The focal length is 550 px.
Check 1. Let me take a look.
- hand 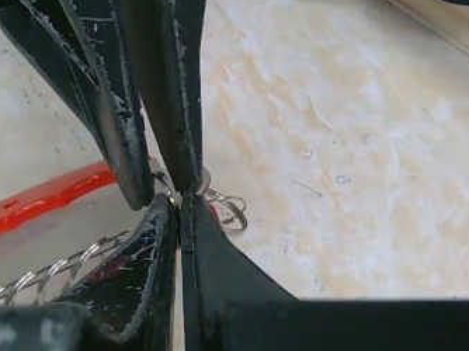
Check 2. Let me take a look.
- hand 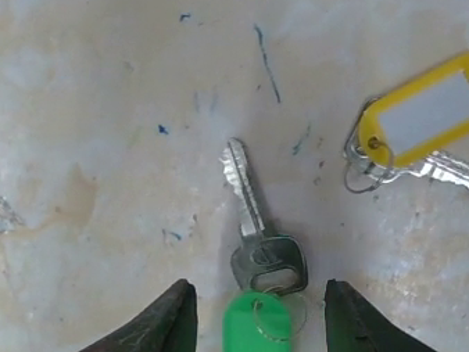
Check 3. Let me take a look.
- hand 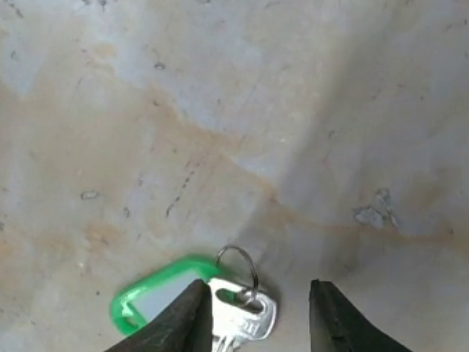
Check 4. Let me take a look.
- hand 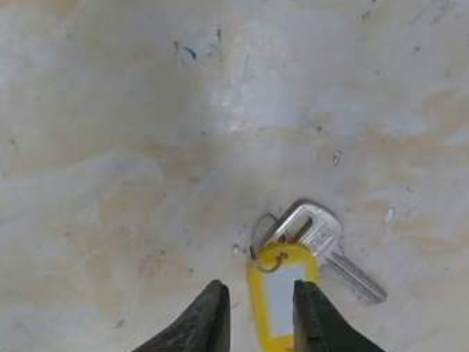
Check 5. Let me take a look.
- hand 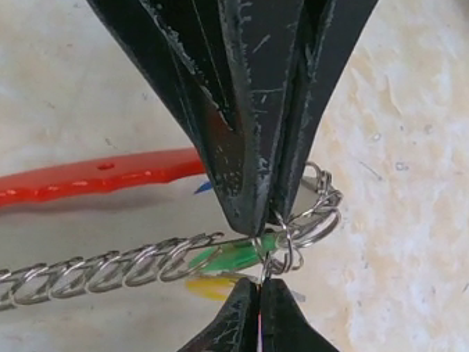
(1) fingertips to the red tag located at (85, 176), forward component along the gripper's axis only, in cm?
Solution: About 6.5 centimeters.
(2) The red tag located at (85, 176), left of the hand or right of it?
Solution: Left.
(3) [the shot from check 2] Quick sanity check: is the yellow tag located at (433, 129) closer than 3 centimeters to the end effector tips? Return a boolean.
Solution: False
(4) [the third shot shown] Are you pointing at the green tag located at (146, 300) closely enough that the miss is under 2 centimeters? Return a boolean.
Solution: False
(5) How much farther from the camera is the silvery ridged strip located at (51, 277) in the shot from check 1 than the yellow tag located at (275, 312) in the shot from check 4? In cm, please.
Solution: 5.3 centimeters.
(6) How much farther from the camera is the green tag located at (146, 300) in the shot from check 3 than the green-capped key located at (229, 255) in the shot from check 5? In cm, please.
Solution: 2.4 centimeters.
